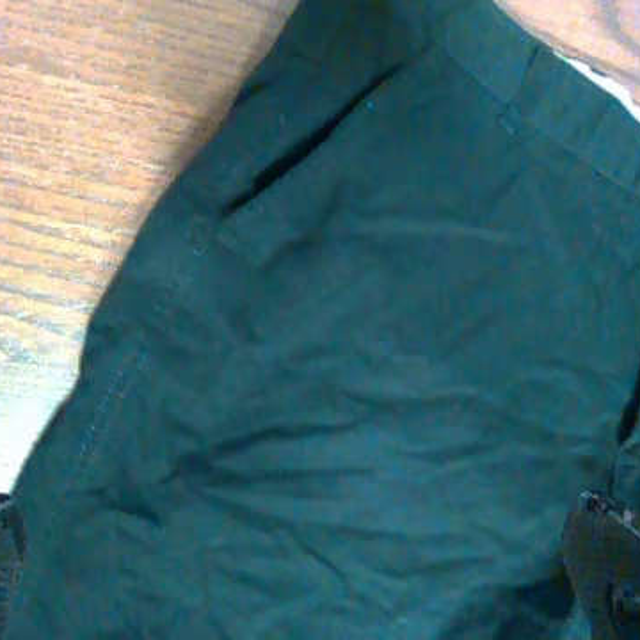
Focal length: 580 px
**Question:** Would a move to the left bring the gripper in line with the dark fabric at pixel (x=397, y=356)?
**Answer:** no

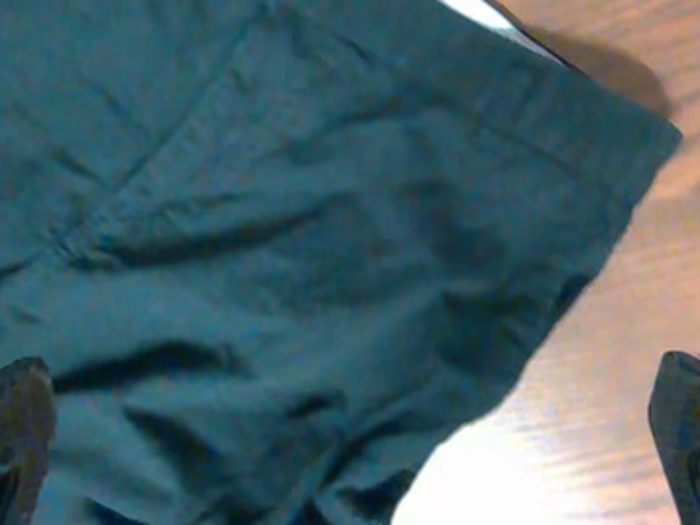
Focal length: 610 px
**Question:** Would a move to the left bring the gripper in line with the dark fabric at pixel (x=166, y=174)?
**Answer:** yes

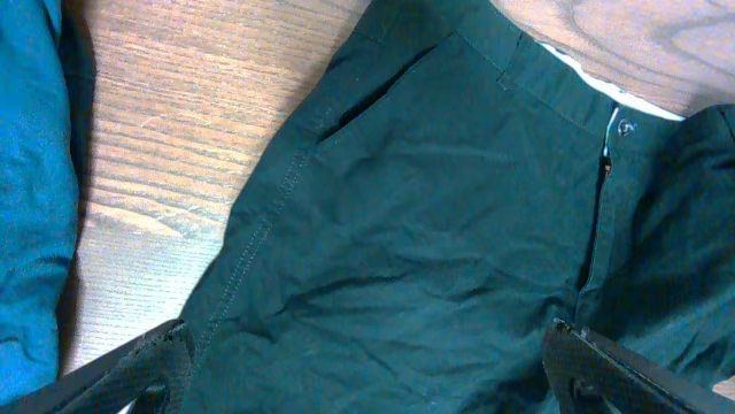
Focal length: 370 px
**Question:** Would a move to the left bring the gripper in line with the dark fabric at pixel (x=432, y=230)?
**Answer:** no

